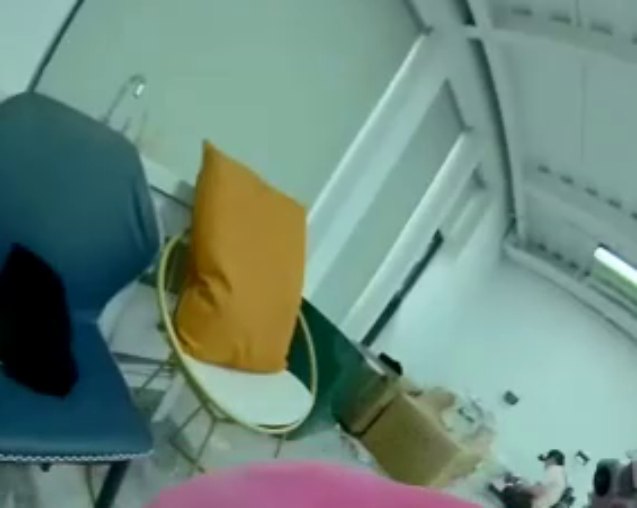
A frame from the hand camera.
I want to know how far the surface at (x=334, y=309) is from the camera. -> The surface at (x=334, y=309) sits about 2.62 m away.
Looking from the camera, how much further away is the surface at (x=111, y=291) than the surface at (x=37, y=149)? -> By about 0.14 m.
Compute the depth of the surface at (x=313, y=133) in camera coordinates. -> 1.93 m or so.
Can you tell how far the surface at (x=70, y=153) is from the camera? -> I'd say 0.54 m.
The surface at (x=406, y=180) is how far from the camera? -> Roughly 2.64 m from the viewpoint.
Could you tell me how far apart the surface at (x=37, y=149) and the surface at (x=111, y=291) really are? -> Close to 0.32 m.
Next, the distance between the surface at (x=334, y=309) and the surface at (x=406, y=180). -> Roughly 1.06 m.
